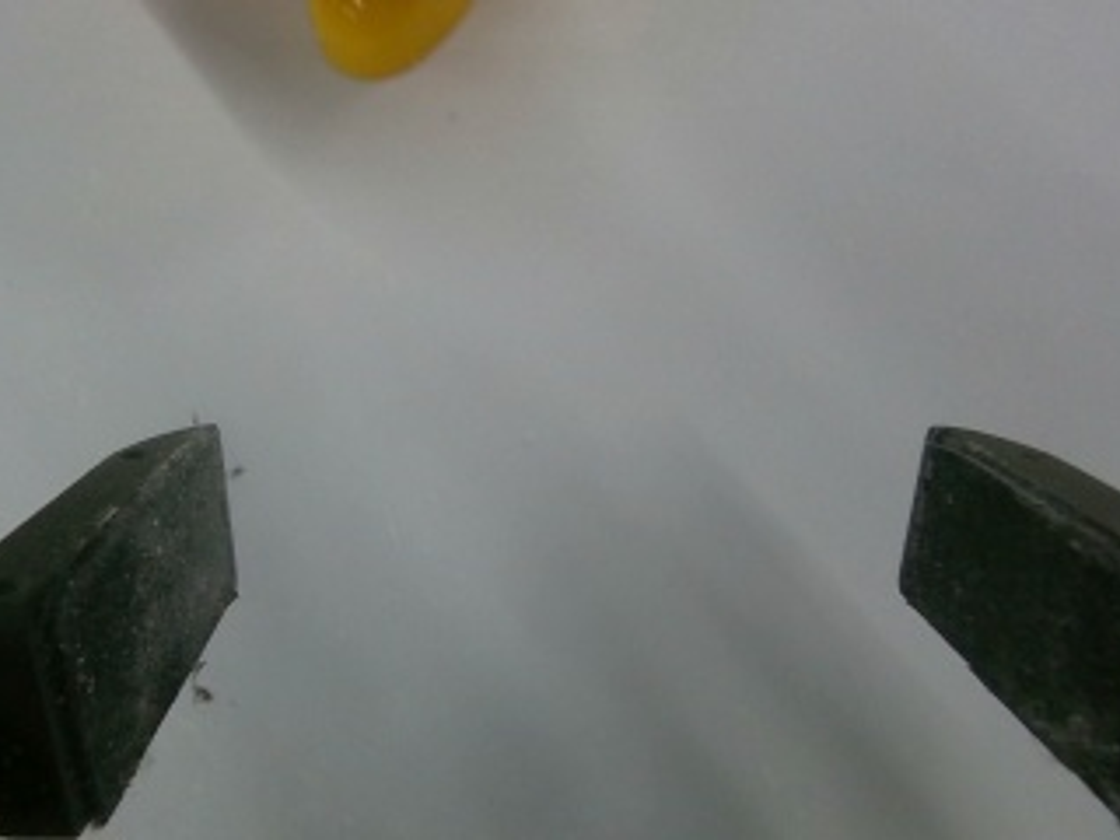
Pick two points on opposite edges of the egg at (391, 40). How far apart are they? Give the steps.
True size: about 2.6 cm
Edge pixels: (320, 40), (442, 40)
Size in the image = 442 - 320 = 122 px
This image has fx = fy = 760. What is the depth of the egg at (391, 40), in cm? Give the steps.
Depth = focal length * true size / size in the image = 760 * 2.6 / 122 = 16.2 cm
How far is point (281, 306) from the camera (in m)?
0.155
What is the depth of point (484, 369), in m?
0.147
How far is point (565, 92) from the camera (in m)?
0.159
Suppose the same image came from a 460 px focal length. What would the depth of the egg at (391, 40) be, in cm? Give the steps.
Depth = focal length * true size / size in the image = 460 * 2.6 / 122 = 9.8 cm
